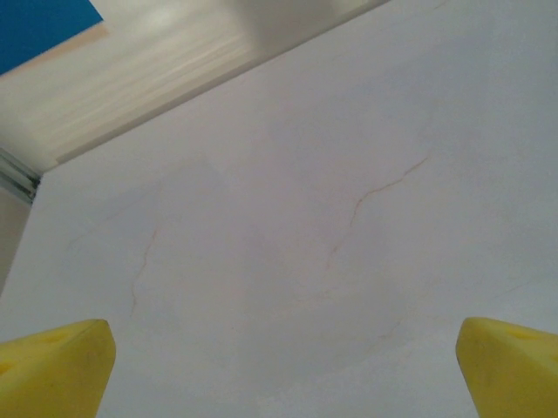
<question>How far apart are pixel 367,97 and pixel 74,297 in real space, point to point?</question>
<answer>roughly 363 mm</answer>
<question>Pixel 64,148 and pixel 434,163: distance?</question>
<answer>roughly 546 mm</answer>
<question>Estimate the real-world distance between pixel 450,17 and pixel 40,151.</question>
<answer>roughly 612 mm</answer>
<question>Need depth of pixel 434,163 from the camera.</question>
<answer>roughly 282 mm</answer>
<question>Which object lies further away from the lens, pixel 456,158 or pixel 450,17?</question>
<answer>pixel 450,17</answer>
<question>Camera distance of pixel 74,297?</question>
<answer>roughly 341 mm</answer>
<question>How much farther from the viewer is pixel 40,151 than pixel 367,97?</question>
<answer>roughly 183 mm</answer>
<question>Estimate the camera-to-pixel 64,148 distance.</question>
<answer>roughly 546 mm</answer>
